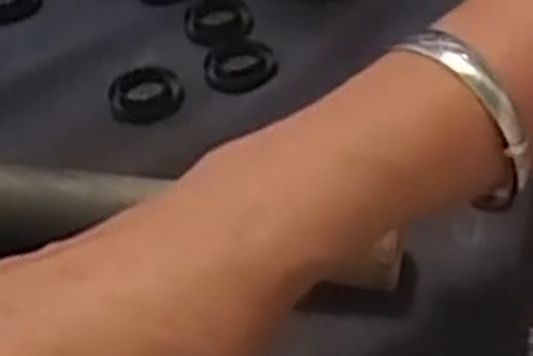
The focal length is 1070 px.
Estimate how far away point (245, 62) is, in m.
0.483
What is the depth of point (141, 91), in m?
0.478
